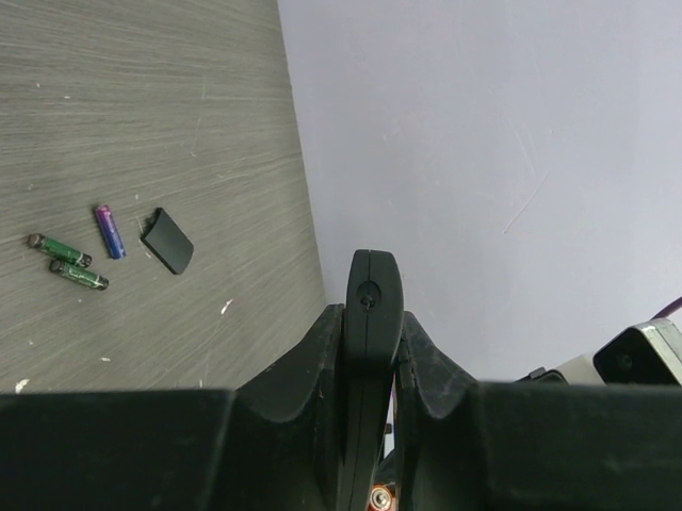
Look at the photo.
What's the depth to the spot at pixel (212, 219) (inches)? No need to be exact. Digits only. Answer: 20
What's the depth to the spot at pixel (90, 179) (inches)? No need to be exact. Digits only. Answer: 14
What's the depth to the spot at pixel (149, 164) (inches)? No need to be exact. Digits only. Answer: 17
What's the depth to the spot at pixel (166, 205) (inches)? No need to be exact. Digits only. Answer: 18
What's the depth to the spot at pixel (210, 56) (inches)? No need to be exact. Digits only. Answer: 21
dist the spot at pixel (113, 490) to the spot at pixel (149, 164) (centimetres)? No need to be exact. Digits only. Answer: 44
